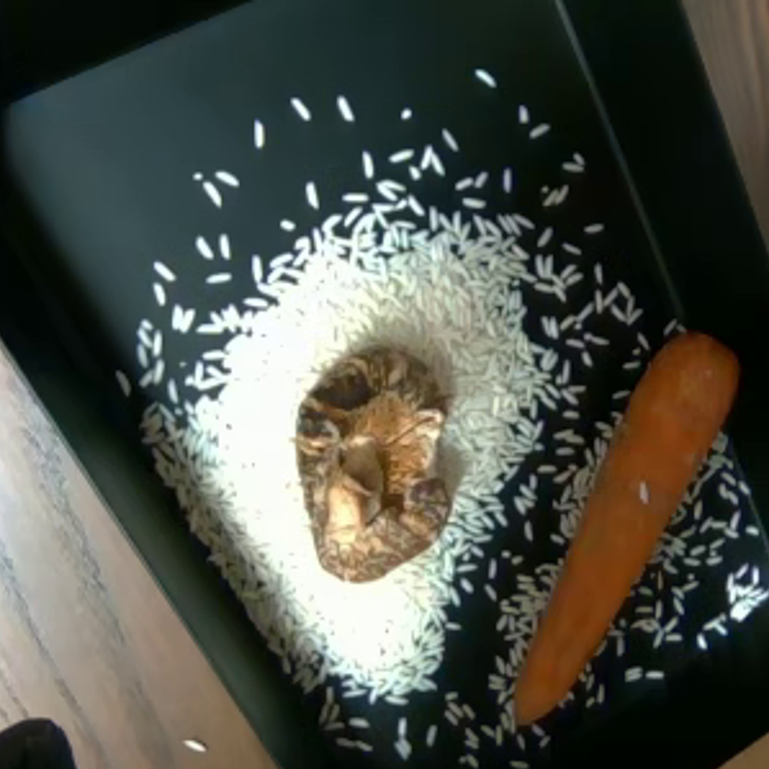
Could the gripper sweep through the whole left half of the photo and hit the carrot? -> no
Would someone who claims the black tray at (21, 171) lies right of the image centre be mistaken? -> yes
